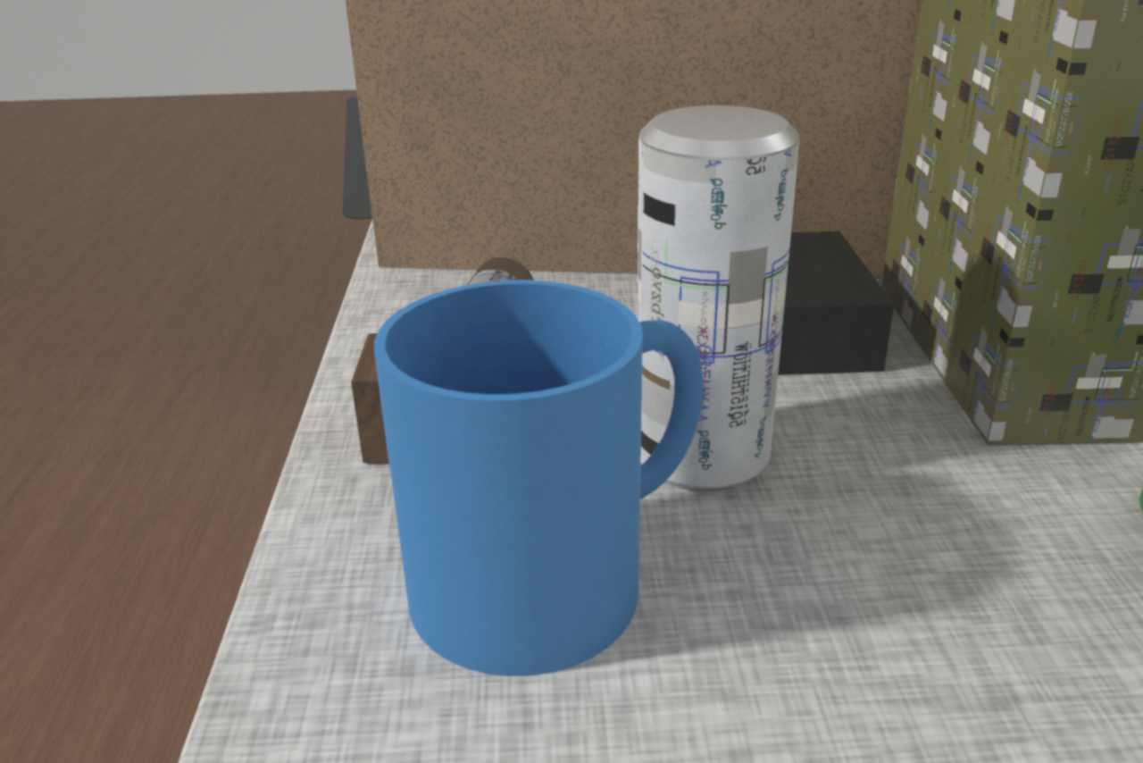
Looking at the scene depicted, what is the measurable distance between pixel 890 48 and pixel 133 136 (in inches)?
179.67

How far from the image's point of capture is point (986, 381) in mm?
399

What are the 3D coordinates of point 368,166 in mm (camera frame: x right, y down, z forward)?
(-112, -118, 546)

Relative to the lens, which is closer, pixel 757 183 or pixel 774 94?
pixel 757 183

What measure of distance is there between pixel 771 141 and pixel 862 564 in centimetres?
14.5

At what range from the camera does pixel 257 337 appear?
264.1 cm

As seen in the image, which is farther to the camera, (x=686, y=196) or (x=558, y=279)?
(x=558, y=279)

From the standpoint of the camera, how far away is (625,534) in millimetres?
295

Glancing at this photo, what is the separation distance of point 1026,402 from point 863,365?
0.08 m

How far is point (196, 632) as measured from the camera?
1.67 metres

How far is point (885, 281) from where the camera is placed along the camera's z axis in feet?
1.72

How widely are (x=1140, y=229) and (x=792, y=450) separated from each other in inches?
5.82

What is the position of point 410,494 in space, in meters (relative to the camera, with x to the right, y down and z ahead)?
(-0.045, 0.032, 0.280)

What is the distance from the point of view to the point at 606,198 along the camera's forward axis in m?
0.54

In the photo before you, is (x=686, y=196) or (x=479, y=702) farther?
(x=686, y=196)

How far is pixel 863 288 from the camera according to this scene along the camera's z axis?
0.45 m

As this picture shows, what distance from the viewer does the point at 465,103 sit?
52.4cm

